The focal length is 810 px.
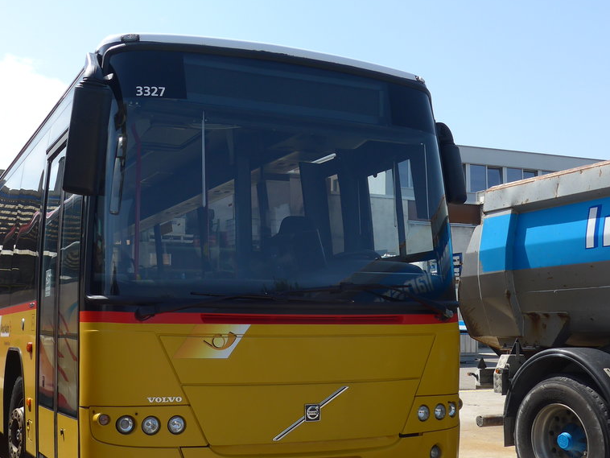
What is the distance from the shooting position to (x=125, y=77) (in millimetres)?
4876

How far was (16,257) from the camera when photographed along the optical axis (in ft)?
23.5

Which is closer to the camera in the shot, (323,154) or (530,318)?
(323,154)

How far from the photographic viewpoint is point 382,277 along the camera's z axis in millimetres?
5272

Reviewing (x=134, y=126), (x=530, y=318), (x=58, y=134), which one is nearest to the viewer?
(x=134, y=126)

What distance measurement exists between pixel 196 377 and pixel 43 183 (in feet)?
8.74

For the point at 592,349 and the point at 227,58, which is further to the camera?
the point at 592,349

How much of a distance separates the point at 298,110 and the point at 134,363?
1954 mm

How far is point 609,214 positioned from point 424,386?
7.28ft

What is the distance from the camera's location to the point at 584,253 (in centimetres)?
670

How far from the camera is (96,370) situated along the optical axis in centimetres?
456

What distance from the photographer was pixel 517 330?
7453mm

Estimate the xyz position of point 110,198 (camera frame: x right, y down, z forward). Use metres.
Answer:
(-1.14, -0.18, 4.69)

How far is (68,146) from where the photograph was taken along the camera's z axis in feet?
15.0

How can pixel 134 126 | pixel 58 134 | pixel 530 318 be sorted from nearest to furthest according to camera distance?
1. pixel 134 126
2. pixel 58 134
3. pixel 530 318

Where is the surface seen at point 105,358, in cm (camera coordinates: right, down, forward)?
(-113, 74, 455)

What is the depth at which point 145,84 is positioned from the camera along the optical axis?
16.0 ft

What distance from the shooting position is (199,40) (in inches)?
205

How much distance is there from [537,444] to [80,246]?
431 cm

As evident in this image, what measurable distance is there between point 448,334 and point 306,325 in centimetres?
113

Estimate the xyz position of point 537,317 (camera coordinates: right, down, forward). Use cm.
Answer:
(202, 77, 728)

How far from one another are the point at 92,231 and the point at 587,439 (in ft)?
13.7

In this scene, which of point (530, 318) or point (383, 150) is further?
point (530, 318)
